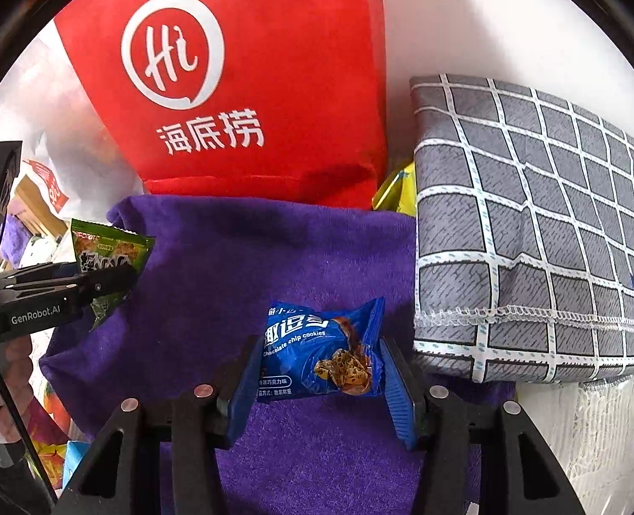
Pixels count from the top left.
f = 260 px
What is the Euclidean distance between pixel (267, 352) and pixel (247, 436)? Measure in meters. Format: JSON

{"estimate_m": 0.063}

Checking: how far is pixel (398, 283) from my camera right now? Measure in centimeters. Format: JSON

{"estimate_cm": 14.5}

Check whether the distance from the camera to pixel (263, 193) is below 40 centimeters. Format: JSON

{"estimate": true}

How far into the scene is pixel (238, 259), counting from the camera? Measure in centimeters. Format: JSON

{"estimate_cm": 18.9}

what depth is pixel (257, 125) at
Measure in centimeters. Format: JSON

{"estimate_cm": 13.5}

